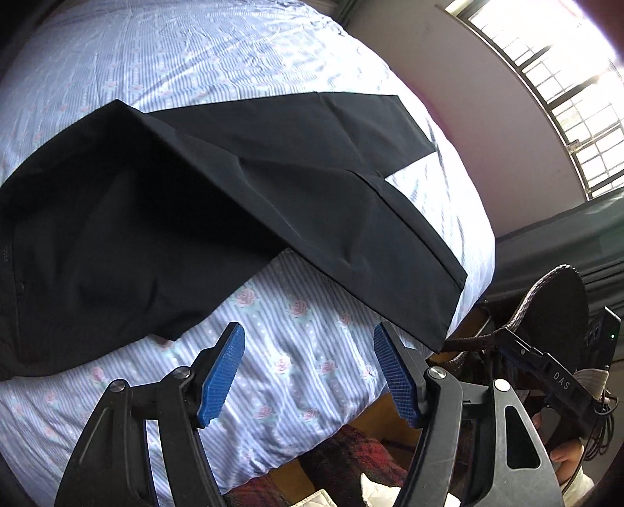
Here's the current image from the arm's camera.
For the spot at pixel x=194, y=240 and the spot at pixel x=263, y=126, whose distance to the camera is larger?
It would be the spot at pixel x=263, y=126.
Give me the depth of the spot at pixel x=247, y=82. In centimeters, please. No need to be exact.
It's about 31 cm away.
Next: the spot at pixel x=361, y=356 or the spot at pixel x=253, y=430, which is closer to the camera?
That would be the spot at pixel x=253, y=430.
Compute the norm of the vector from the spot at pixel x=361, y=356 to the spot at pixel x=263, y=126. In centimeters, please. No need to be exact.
They're about 34 cm apart.
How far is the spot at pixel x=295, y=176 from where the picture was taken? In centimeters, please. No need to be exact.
The spot at pixel x=295, y=176 sits about 29 cm away.
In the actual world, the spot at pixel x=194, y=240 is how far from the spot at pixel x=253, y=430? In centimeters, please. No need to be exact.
About 21 cm apart.
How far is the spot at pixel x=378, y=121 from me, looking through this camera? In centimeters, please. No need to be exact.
39 cm.
